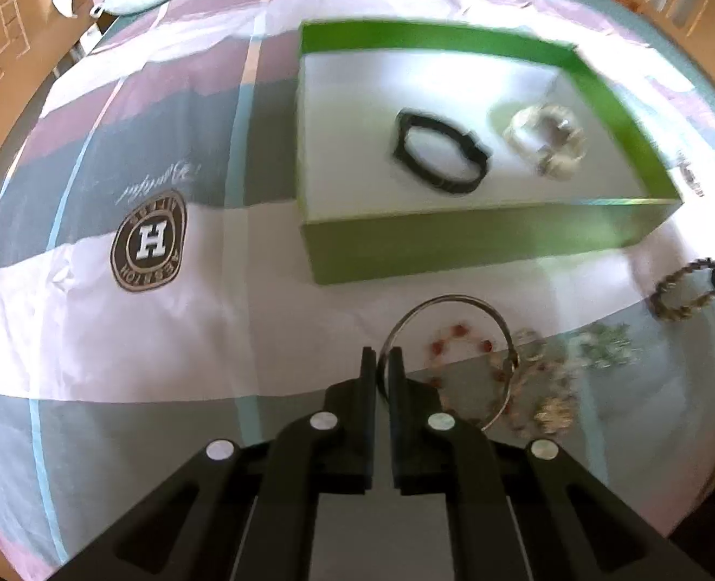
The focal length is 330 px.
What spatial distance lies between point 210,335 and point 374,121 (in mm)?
207

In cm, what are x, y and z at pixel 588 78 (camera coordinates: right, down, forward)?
(22.4, -20.6, 21.7)

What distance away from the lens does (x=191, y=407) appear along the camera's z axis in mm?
173

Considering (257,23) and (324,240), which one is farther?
(257,23)

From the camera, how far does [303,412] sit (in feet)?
0.575

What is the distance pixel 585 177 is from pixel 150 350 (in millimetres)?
373

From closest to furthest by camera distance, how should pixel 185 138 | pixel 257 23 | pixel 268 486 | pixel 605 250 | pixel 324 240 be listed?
1. pixel 268 486
2. pixel 324 240
3. pixel 605 250
4. pixel 185 138
5. pixel 257 23

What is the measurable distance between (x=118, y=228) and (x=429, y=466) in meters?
0.271

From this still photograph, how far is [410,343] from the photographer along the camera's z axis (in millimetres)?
190

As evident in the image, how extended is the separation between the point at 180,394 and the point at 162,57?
1.406ft

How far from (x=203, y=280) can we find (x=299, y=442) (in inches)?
6.27

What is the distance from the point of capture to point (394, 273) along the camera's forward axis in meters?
0.199

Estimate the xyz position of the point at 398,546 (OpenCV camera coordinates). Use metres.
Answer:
(0.020, 0.145, 0.147)

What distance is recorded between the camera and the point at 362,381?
0.334 feet

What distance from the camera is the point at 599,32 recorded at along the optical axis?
1.348 ft

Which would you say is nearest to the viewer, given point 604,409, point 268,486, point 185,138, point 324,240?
point 268,486

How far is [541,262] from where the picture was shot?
0.210 metres

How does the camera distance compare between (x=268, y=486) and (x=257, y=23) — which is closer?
(x=268, y=486)

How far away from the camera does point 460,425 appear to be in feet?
0.255

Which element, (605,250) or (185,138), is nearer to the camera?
(605,250)

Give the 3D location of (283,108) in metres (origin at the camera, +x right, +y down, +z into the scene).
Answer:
(-0.068, -0.160, 0.261)

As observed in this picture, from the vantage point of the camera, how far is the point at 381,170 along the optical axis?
23.3cm

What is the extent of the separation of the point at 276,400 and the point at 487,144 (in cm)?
25.2
